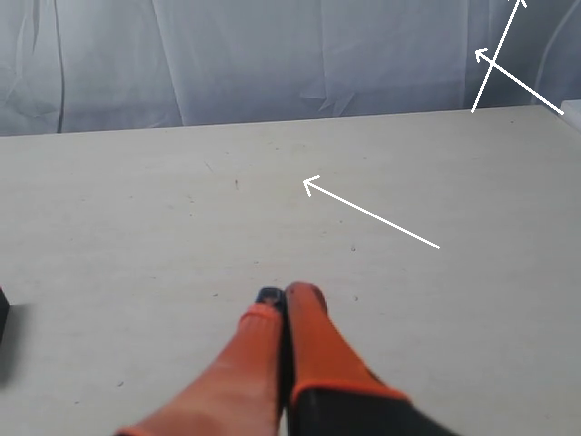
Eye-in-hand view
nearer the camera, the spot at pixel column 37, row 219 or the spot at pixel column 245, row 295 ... the spot at pixel column 245, row 295
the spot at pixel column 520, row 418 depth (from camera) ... 273 millimetres
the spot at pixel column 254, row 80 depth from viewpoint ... 718 millimetres
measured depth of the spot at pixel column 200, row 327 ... 347 millimetres
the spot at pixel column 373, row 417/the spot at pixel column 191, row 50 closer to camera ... the spot at pixel column 373, row 417
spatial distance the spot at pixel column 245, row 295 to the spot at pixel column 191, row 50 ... 461 millimetres
